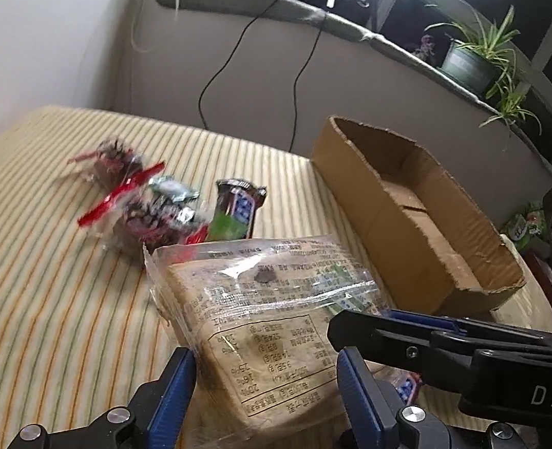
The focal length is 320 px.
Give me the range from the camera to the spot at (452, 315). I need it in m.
Maybe 0.227 meters.

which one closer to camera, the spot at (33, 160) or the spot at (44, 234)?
The spot at (44, 234) is closest.

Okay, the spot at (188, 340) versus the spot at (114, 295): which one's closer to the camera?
That would be the spot at (188, 340).

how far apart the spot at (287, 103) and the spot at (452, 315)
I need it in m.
They're about 0.543 meters apart.

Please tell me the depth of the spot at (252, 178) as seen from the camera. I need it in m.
Around 0.314 meters.

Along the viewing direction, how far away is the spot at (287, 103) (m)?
Estimated at 0.639 meters.

